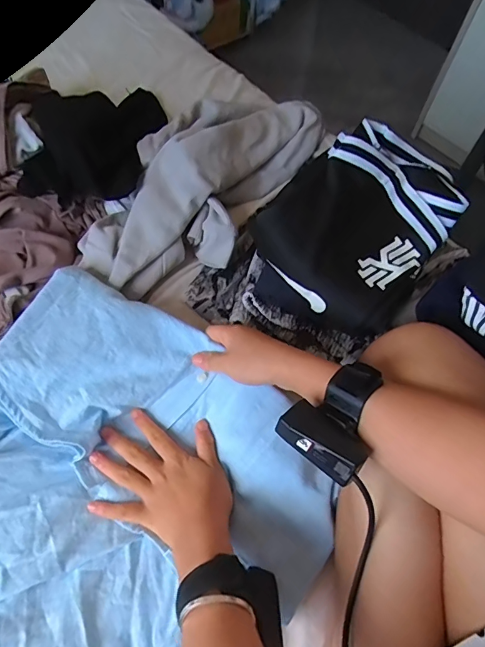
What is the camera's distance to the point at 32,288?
21.07 inches

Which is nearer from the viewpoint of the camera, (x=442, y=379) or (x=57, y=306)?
(x=442, y=379)

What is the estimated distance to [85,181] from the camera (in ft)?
1.766

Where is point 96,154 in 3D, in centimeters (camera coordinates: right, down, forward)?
(-17.4, -20.1, 52.4)

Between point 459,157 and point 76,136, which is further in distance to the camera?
point 459,157

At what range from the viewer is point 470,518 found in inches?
11.76

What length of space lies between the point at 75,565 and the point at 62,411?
142mm

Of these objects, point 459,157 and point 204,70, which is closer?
point 204,70

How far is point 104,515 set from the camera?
0.416m

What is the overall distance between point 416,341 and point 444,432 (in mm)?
117

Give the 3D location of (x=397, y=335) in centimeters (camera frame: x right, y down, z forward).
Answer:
(14.9, 1.2, 42.1)

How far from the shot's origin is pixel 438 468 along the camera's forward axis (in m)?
0.310

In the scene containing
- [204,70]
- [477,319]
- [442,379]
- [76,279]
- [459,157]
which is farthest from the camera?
[459,157]

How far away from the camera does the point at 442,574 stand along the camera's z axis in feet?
1.113

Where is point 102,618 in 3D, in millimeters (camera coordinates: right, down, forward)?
(-121, 253, 377)

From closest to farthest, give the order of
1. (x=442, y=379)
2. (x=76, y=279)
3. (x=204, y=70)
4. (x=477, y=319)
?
(x=442, y=379)
(x=477, y=319)
(x=76, y=279)
(x=204, y=70)

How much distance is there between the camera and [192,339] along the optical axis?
0.475 m

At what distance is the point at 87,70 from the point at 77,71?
0.017 meters

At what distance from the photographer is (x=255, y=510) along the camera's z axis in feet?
1.360

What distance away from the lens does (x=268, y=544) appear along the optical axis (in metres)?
0.400

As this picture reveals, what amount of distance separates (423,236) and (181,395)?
311mm

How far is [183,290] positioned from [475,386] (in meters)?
0.347

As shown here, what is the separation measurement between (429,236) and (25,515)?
19.24 inches
